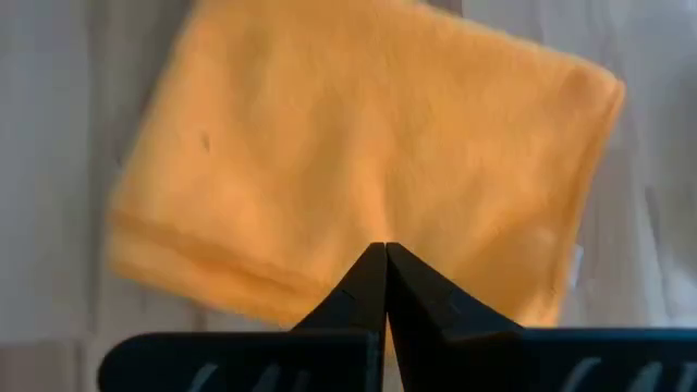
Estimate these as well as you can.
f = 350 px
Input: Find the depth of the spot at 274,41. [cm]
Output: 16.8 cm
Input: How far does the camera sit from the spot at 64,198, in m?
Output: 0.155 m
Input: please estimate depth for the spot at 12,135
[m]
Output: 0.156 m
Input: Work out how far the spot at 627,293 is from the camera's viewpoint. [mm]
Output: 173 mm
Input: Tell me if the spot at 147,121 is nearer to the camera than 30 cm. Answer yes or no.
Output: Yes
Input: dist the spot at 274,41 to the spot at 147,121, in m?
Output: 0.069 m
